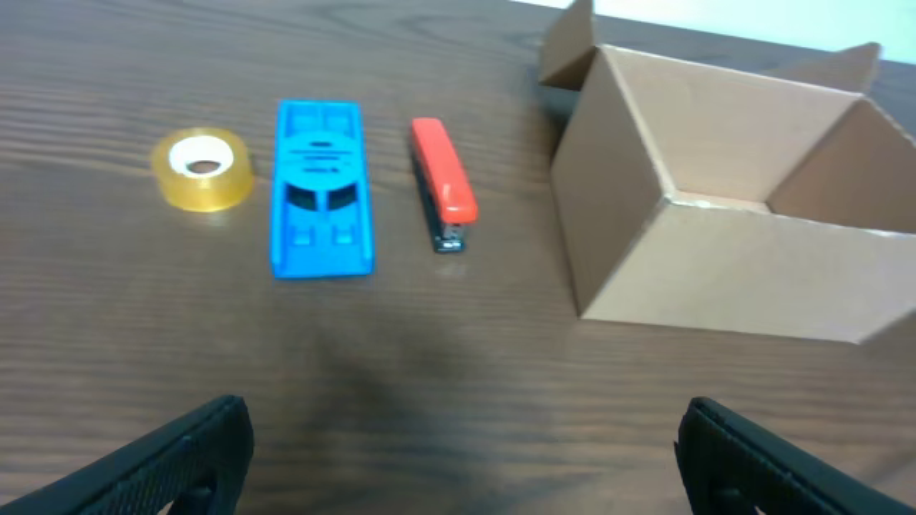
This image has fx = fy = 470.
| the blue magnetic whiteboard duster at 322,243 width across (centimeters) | 5.2 |
